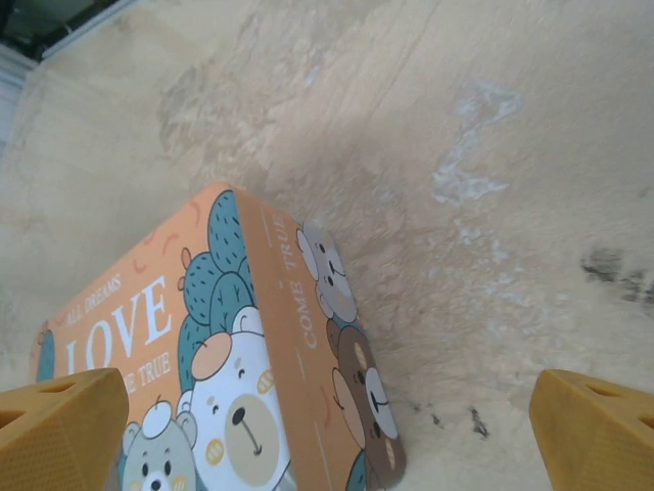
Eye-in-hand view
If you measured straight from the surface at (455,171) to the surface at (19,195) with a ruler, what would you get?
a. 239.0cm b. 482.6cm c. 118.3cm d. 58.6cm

d

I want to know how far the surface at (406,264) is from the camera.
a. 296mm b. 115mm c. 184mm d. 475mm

c

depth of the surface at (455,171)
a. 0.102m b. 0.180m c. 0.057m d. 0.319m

b

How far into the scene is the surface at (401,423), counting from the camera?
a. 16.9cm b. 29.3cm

a

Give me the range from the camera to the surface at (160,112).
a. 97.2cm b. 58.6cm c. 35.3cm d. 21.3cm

c

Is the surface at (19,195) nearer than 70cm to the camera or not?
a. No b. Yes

b

